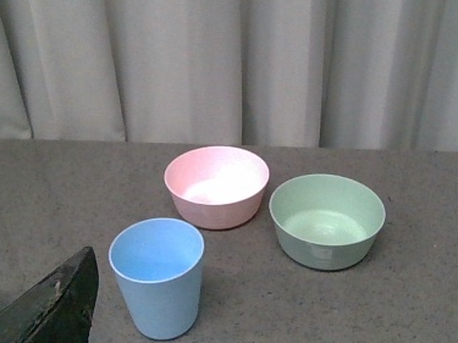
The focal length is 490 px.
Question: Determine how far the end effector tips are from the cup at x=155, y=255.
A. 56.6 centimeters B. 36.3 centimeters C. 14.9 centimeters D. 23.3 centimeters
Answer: B.

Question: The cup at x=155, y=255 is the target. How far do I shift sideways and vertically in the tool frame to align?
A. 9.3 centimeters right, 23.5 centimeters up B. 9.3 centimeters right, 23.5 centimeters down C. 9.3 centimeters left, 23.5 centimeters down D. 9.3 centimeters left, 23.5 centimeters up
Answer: C.

